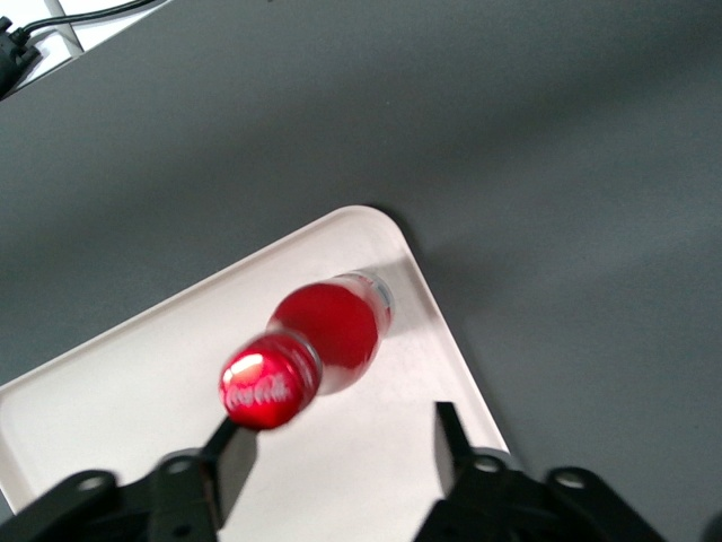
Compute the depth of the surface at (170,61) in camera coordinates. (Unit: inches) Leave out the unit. 11.8
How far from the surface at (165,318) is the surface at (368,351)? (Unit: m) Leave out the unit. 0.202
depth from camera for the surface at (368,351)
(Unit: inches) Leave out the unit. 7.2
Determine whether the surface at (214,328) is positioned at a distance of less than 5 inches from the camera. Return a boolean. False
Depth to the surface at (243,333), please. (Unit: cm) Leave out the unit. 31.4
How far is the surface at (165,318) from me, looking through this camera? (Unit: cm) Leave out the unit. 31.9
